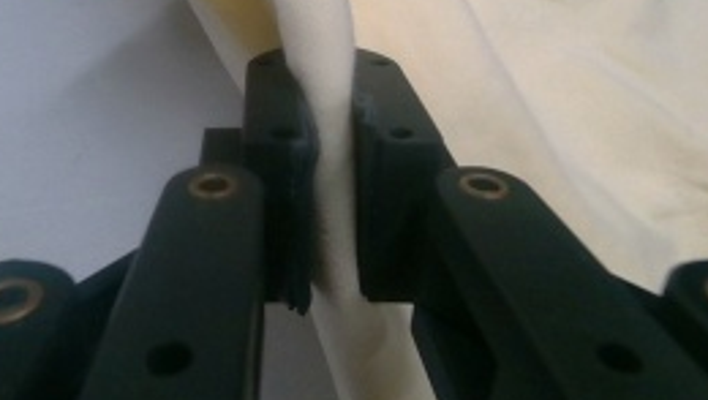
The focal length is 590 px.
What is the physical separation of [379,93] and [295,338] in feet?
0.20

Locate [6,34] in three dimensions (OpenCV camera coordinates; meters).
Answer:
(-0.079, -0.038, 0.123)

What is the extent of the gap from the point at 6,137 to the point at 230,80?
53mm

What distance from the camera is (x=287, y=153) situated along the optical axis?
8.6 centimetres

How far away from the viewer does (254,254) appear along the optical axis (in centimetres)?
6.7

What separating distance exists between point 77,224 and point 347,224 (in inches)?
2.36

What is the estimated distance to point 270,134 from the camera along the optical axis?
0.288 feet

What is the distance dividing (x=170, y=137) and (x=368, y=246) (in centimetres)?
6.3

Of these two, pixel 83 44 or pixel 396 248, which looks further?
pixel 83 44

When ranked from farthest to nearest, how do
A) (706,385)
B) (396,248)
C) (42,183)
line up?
(42,183) → (396,248) → (706,385)

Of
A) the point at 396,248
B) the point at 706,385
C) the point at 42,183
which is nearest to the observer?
the point at 706,385

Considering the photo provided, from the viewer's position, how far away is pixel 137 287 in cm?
6.0

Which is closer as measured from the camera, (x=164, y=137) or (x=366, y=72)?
(x=366, y=72)

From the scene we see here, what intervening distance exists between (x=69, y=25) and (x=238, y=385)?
11.3 centimetres

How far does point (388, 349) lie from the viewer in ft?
0.34

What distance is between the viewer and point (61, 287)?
62 millimetres

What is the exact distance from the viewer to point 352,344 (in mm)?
104

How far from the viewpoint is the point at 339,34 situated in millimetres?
101

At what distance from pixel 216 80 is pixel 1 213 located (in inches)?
2.29

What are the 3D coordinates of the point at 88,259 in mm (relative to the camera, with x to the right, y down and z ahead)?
(-55, 13, 117)

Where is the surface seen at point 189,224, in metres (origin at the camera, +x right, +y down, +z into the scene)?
(-0.020, 0.003, 0.071)

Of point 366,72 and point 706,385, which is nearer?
point 706,385

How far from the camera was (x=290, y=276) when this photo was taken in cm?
9.5
